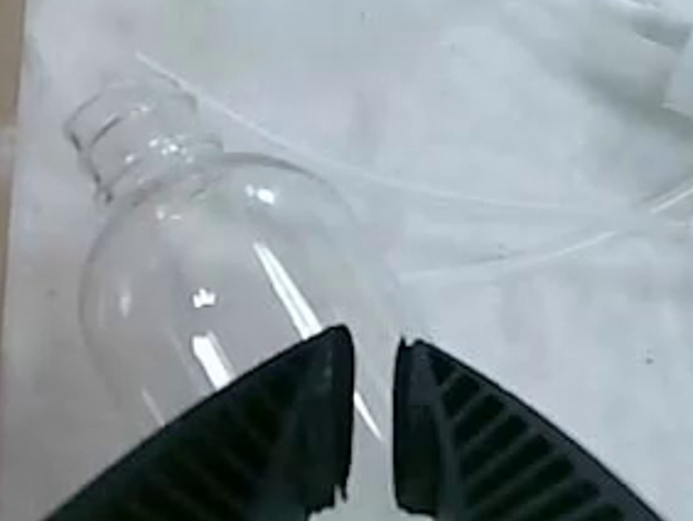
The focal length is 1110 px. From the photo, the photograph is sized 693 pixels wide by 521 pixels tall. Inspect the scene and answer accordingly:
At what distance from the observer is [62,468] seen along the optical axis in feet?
0.591

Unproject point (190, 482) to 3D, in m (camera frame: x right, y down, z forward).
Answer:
(-0.015, 0.021, 0.109)

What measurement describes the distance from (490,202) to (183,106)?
57 mm

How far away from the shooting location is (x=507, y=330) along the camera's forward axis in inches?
7.49

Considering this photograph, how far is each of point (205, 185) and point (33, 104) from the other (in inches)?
1.32

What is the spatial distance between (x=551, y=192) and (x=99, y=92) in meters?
0.082

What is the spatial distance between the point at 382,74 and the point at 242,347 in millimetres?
56

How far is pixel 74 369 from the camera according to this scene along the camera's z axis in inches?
7.27

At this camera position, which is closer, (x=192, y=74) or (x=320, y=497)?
(x=320, y=497)

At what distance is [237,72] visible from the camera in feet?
0.661

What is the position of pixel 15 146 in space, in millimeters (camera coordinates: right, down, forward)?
(-57, -20, 194)

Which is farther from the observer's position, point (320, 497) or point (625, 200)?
point (625, 200)

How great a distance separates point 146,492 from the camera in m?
0.107

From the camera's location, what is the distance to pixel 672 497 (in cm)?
18.4

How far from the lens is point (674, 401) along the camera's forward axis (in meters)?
0.188

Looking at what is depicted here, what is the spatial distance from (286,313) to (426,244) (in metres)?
0.027

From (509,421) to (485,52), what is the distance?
0.101m

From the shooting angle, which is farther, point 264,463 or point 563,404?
point 563,404

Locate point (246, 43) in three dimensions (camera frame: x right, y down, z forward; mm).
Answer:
(-18, -40, 203)

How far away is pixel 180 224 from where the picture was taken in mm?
192

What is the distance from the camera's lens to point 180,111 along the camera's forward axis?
0.198 meters
